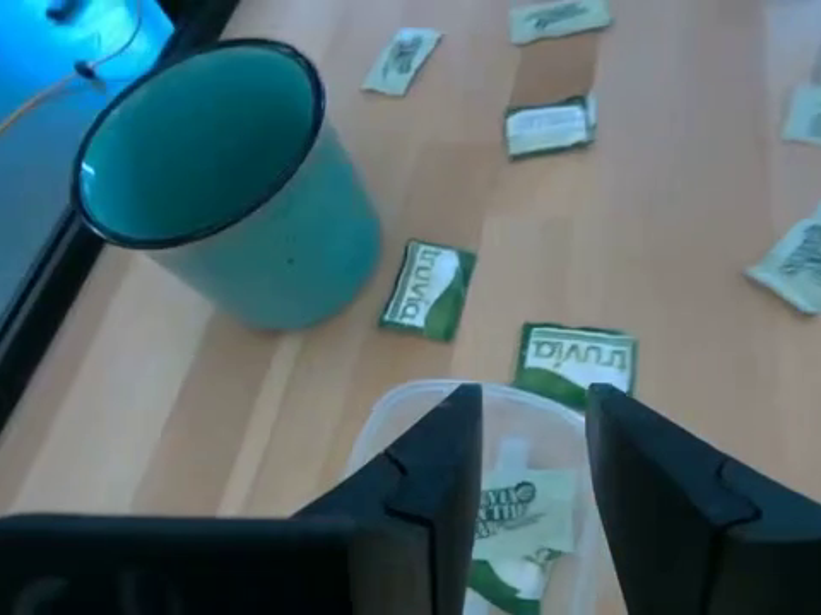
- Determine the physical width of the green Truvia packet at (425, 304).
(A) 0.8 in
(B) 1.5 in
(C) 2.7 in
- B
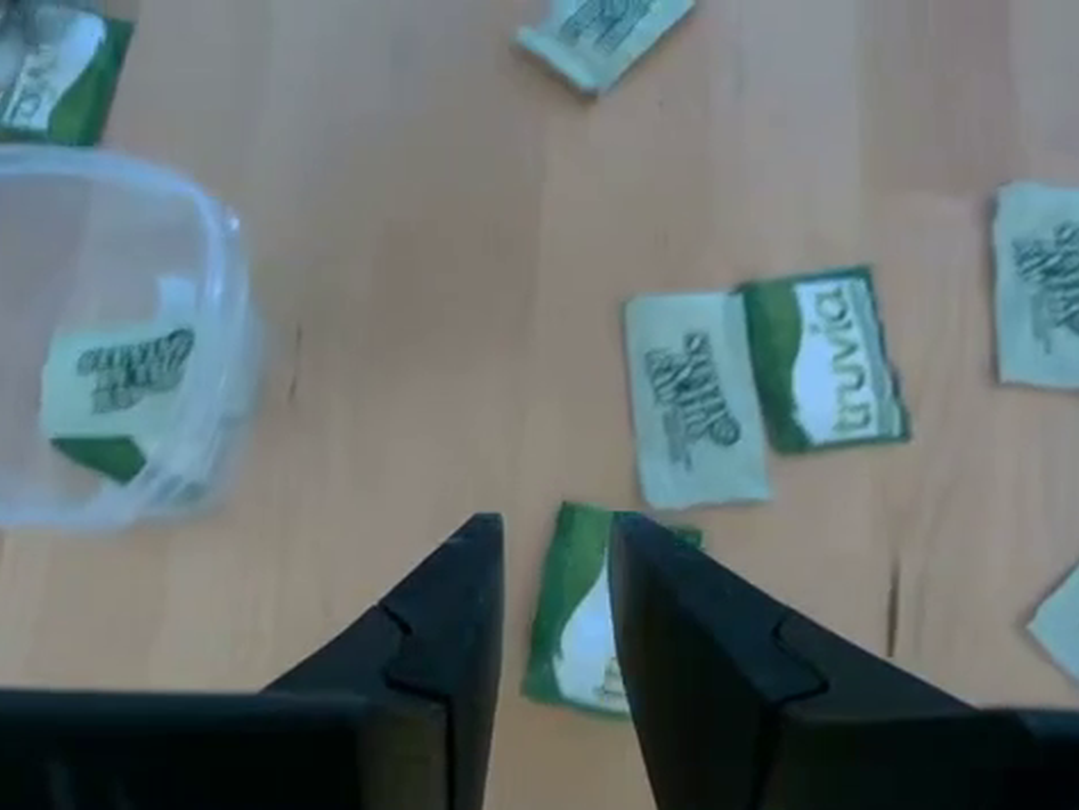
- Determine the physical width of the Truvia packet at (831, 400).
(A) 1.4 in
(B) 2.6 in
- A
